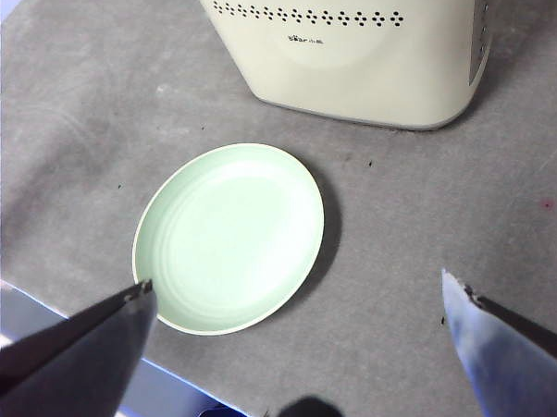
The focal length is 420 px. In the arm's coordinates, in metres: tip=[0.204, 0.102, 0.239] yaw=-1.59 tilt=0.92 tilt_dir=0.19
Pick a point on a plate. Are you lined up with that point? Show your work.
Plate: pixel (228, 234)
Spot straight below the gripper: (374, 387)
Gap right in the picture ~ -0.133 m
Gap up in the picture ~ 0.141 m
Picture right, in the arm's axes = (cos(yaw), sin(yaw)) = (cos(-1.59), sin(-1.59)) = (-0.019, -1.000)
Picture up, in the arm's axes = (-sin(yaw), cos(yaw)) = (1.000, -0.019)
Move = gap right * picture right + gap up * picture up = -0.133 * (-0.019, -1.000) + 0.141 * (1.000, -0.019) = (0.144, 0.130) m
Goal = tip + move = (0.204, 0.102) + (0.144, 0.130) = (0.348, 0.232) m
Distance to move = sqrt(0.144**2 + 0.130**2) = 0.194 m
Lined up (within 0.02 m)? 0.194 >= 0.02, so no
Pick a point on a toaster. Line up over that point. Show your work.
Toaster: pixel (395, 58)
Spot straight below the gripper: (374, 387)
Gap right in the picture ~ 0.044 m
Gap up in the picture ~ 0.222 m
Picture right, in the arm's axes = (cos(yaw), sin(yaw)) = (cos(-1.59), sin(-1.59)) = (-0.019, -1.000)
Picture up, in the arm's axes = (-sin(yaw), cos(yaw)) = (1.000, -0.019)
Move = gap right * picture right + gap up * picture up = 0.044 * (-0.019, -1.000) + 0.222 * (1.000, -0.019) = (0.221, -0.048) m
Goal = tip + move = (0.204, 0.102) + (0.221, -0.048) = (0.425, 0.054) m
Distance to move = sqrt(0.221**2 + (-0.048)**2) = 0.226 m
Lined up before the move (within 0.02 m)? 0.226 >= 0.02, so no
